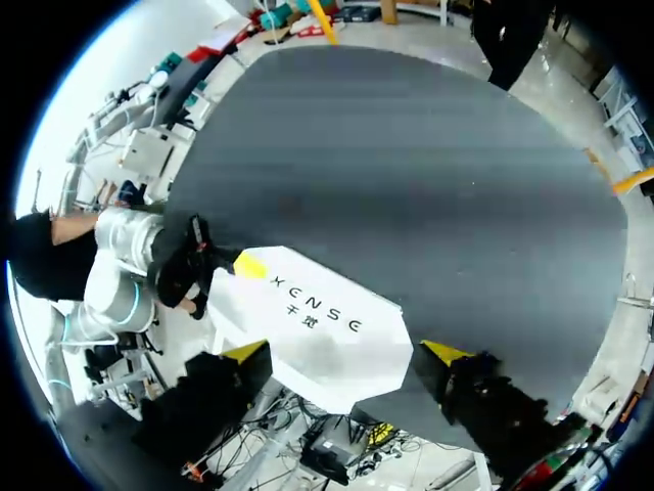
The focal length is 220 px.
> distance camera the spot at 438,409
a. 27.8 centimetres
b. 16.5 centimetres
a.
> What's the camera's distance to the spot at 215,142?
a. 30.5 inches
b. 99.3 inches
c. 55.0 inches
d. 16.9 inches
d.
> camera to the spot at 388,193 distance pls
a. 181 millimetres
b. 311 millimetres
b.
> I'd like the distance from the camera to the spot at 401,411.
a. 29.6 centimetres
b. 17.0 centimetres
a.
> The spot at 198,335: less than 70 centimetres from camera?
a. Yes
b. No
b.
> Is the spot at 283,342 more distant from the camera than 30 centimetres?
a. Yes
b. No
b.
